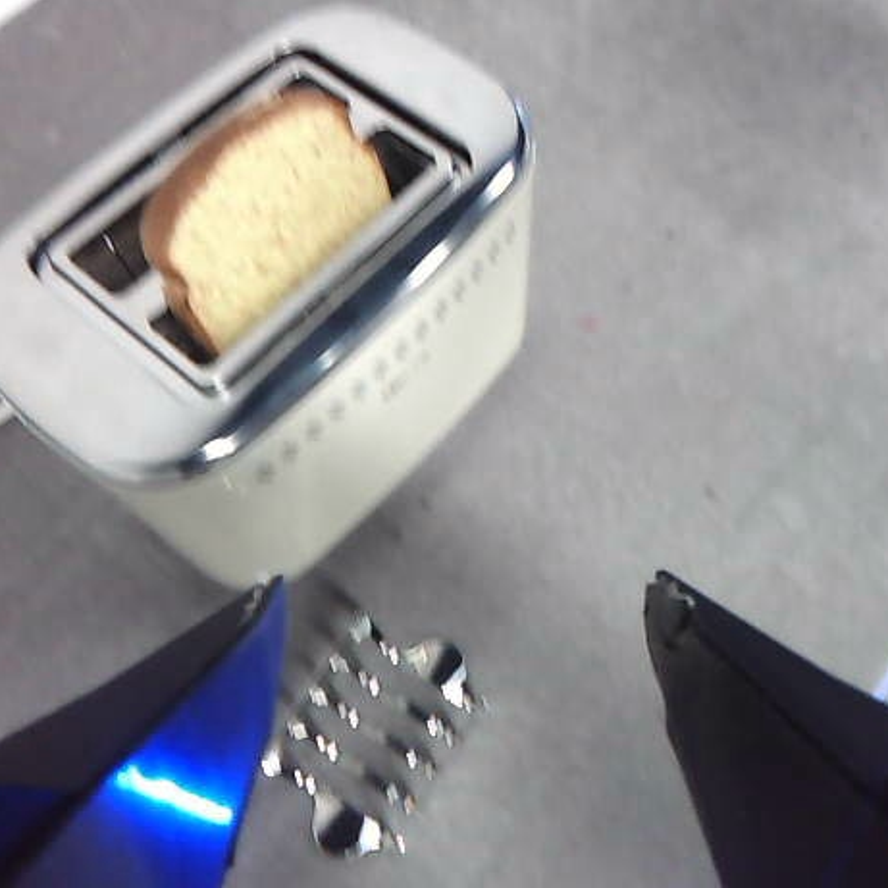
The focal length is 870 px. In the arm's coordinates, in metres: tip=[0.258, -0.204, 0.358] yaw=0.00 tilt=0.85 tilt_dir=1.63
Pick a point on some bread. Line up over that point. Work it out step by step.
Bread: at (270, 195)
Spot straight below the gripper: (514, 808)
Error right in the image ≈ -0.087 m
Error up in the image ≈ 0.209 m
Image right, in the arm's axes = (cos(yaw), sin(yaw)) = (cos(0.00), sin(0.00)) = (1.000, 0.000)
Image up, in the arm's axes = (-sin(yaw), cos(yaw)) = (0.000, 1.000)
Move = error right × image right + error up × image up = -0.087 × (1.000, 0.000) + 0.209 × (0.000, 1.000) = (-0.087, 0.209) m
Target = tip + move = (0.258, -0.204) + (-0.087, 0.209) = (0.171, 0.005) m
Distance to move = √((-0.087)² + 0.209²) = 0.226 m
Lined up before the move (within 0.02 m)? 0.226 ≥ 0.02, so no
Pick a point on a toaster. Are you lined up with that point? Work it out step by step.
Toaster: at (253, 453)
Spot straight below the gripper: (514, 808)
Error right in the image ≈ -0.098 m
Error up in the image ≈ 0.118 m
Image right, in the arm's axes = (cos(yaw), sin(yaw)) = (cos(0.00), sin(0.00)) = (1.000, 0.000)
Image up, in the arm's axes = (-sin(yaw), cos(yaw)) = (0.000, 1.000)
Move = error right × image right + error up × image up = -0.098 × (1.000, 0.000) + 0.118 × (0.000, 1.000) = (-0.098, 0.118) m
Target = tip + move = (0.258, -0.204) + (-0.098, 0.118) = (0.160, -0.086) m
Distance to move = √((-0.098)² + 0.118²) = 0.153 m
Lined up (within 0.02 m)? 0.153 ≥ 0.02, so no
